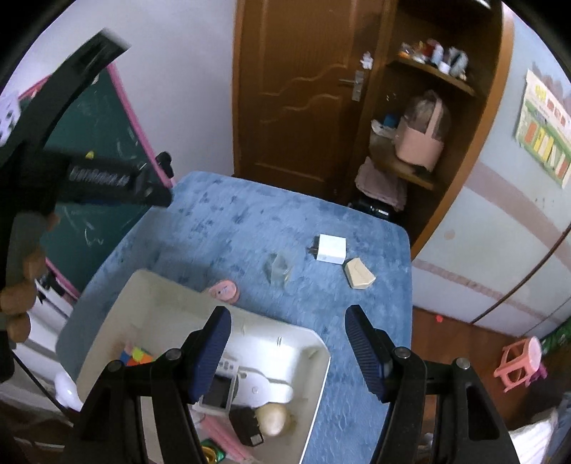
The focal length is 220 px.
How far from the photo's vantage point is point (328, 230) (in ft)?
1.626

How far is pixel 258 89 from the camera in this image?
1112mm

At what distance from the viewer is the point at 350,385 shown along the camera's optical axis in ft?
0.943

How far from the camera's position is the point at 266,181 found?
5.381 feet

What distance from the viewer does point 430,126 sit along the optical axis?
59.4 centimetres

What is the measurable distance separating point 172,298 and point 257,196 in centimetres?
33.7

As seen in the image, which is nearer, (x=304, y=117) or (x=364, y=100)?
(x=364, y=100)

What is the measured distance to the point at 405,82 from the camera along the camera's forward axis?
2.562ft

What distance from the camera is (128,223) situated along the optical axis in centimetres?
55.7

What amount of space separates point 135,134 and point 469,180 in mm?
1127

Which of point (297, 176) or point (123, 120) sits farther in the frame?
point (297, 176)

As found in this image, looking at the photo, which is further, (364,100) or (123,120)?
(364,100)

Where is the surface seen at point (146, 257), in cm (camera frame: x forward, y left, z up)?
(40.1, 30.2, -1.3)

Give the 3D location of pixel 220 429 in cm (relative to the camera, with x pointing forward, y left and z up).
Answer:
(21.6, 9.2, -24.0)

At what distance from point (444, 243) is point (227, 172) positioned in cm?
148.8

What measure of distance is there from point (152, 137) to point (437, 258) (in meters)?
1.417

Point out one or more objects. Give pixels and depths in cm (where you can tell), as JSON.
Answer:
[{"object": "black charger", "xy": [246, 426], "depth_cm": 21.6}, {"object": "beige block", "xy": [358, 275], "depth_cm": 39.9}, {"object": "pink tape dispenser", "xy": [225, 290], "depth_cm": 36.1}, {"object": "white plug adapter", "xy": [330, 248], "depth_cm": 42.3}, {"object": "clear cup", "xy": [280, 269]}, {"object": "white bin", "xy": [313, 361], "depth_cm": 29.6}]

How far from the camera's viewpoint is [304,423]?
20.6 centimetres
